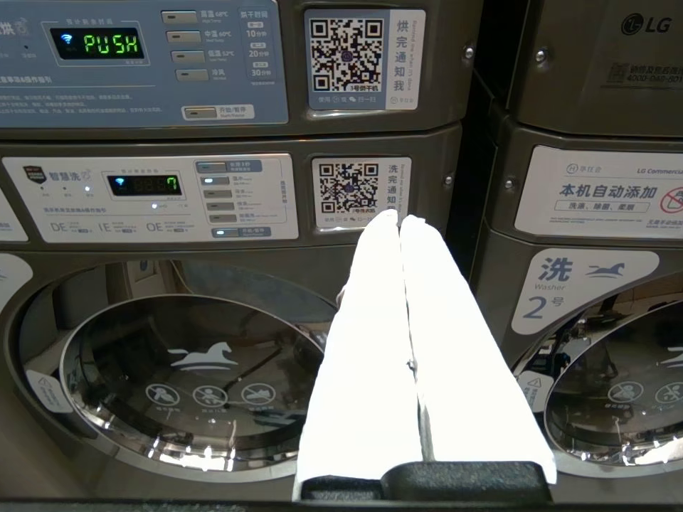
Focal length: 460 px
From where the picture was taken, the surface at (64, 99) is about 42 centimeters away.
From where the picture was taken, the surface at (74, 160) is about 46 centimeters away.
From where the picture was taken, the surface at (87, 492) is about 102 centimeters away.
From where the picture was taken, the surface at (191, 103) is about 42 centimeters away.
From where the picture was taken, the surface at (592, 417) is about 77 centimeters away.
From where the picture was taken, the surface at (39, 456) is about 91 centimeters away.
